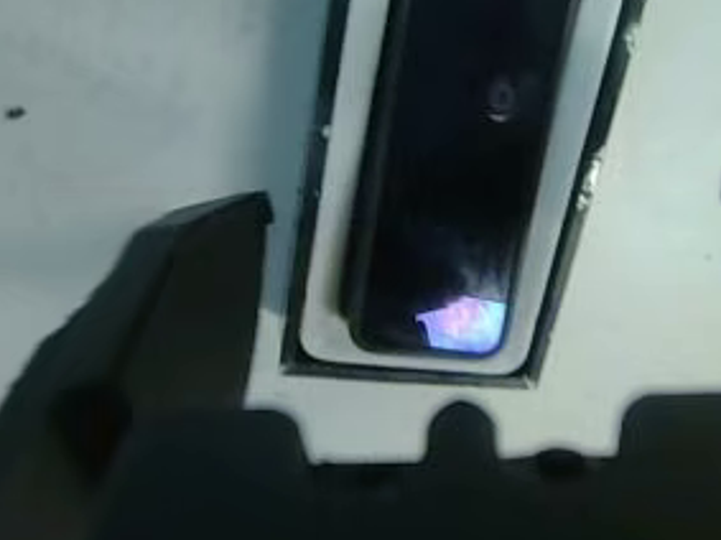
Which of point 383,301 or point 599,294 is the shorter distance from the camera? Of point 599,294 and point 383,301, the one nearer the lens is point 383,301.
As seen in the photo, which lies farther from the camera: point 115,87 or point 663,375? Looking at point 115,87 and point 663,375, the one further back is point 663,375.
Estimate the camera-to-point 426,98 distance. Along the camera's viewing axis, point 426,98 is 121 mm out.
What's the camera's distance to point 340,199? In this image, the depth of point 340,199 is roughly 127 mm.
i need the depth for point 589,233 Point 589,233 has a depth from the camera of 156 mm.
